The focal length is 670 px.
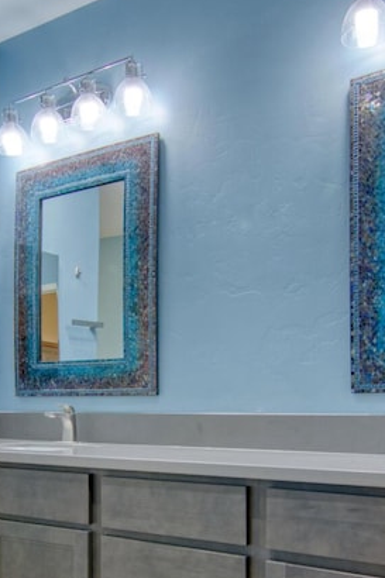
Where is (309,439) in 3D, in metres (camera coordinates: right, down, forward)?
(0.37, 0.48, 2.13)

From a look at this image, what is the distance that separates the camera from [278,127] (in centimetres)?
239

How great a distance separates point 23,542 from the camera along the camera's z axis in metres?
2.03

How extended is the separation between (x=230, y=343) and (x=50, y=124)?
1.22 meters

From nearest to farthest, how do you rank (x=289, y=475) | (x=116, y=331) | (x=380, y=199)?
(x=289, y=475) < (x=380, y=199) < (x=116, y=331)

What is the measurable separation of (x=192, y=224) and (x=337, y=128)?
56 cm

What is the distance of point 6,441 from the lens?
271 centimetres

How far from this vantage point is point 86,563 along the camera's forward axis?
1890mm

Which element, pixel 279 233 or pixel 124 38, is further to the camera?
pixel 124 38

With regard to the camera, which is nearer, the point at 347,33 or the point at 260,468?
the point at 260,468

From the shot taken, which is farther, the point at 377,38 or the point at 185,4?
the point at 185,4

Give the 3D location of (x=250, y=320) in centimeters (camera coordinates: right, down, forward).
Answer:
(19, 12, 232)

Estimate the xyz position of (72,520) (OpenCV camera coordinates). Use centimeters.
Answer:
(-36, 71, 194)

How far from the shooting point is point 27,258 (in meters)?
2.90

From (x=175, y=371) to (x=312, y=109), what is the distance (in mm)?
970

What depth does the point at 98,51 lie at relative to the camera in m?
2.86

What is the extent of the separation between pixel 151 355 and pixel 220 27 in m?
1.17

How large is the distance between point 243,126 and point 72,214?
784 mm

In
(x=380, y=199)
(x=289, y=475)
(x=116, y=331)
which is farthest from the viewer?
(x=116, y=331)

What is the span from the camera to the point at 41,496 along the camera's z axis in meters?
2.01

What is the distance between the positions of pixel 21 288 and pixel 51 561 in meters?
1.30

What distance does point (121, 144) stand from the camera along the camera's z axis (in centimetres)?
272

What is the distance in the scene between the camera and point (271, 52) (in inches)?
96.4
